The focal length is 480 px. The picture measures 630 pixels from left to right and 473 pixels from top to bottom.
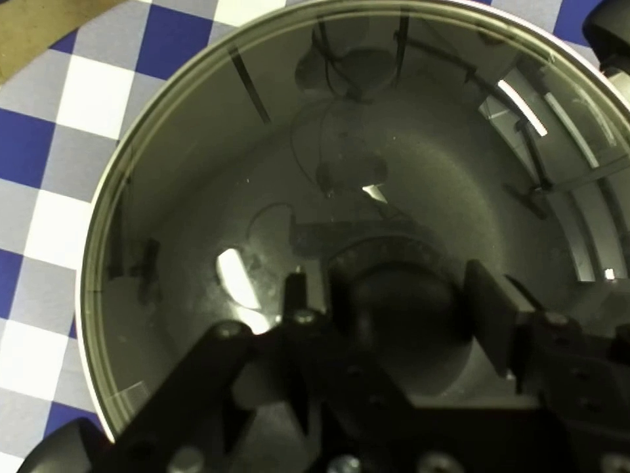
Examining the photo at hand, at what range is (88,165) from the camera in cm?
30.5

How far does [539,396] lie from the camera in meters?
0.10

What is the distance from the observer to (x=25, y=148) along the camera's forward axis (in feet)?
1.00

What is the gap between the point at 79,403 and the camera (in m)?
0.31

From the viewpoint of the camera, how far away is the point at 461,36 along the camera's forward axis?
0.654 feet

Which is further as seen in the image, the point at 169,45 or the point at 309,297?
the point at 169,45

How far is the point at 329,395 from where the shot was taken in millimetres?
95

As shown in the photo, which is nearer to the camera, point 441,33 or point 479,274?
point 479,274

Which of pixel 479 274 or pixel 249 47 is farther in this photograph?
pixel 249 47

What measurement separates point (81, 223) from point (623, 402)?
0.994 feet

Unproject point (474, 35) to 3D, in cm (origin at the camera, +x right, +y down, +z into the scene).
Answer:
(6.5, -8.2, 19.7)

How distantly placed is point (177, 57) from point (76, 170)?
97mm

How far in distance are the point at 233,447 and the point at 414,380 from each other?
0.06 metres

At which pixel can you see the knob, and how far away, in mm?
(411, 319), 150 mm

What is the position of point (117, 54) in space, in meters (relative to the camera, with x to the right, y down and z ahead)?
(-0.124, -0.114, 0.301)

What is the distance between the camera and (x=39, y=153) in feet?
1.00

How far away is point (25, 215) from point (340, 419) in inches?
11.62

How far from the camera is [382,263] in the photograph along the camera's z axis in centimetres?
15.9

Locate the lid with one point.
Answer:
(372, 203)
